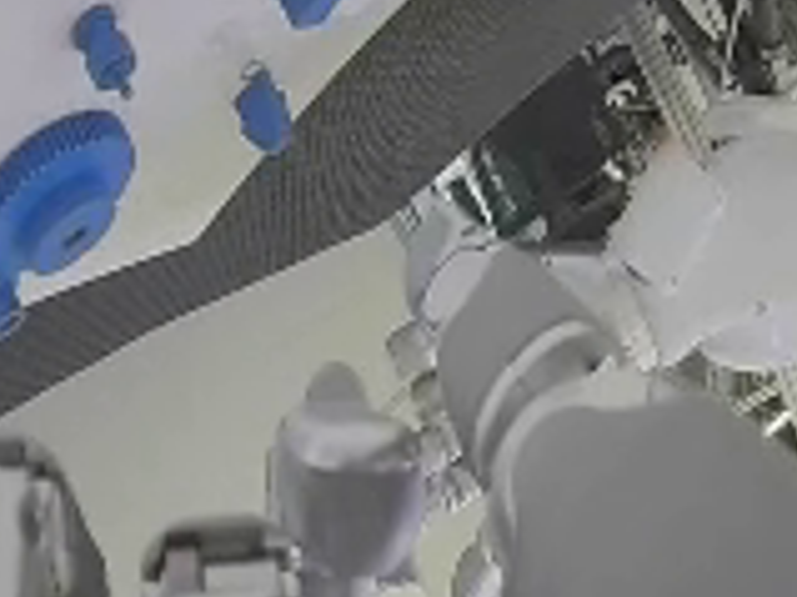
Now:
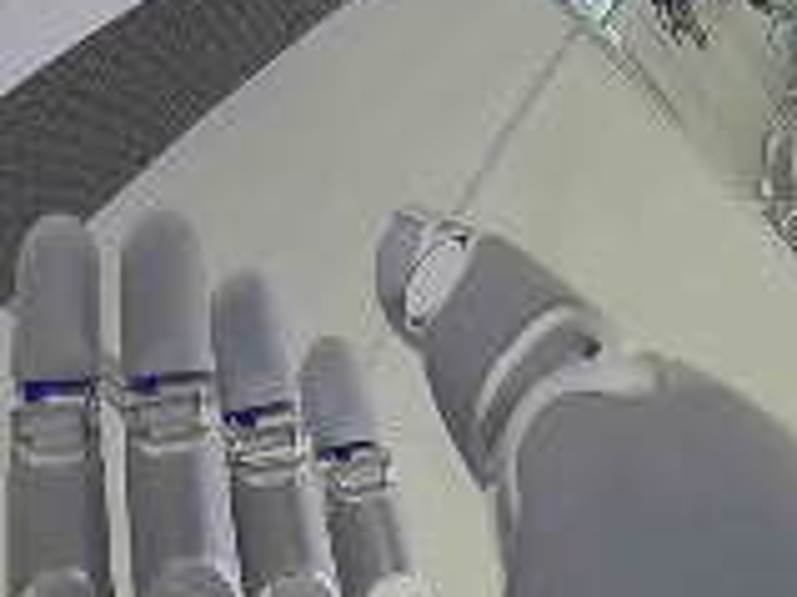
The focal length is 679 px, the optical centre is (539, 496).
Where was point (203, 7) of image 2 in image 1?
out of view
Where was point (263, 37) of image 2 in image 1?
[65, 363]
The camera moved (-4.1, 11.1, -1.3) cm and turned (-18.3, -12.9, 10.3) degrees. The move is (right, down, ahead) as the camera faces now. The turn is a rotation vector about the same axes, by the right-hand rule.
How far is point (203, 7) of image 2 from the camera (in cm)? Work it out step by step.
In image 1: out of view, so can't triangulate
Estimated depth ≈ 29.9 cm
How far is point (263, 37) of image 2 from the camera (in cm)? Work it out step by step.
In image 1: (65, 363)
Lens distortion: too large to triangulate
Estimated depth ≈ 40.6 cm
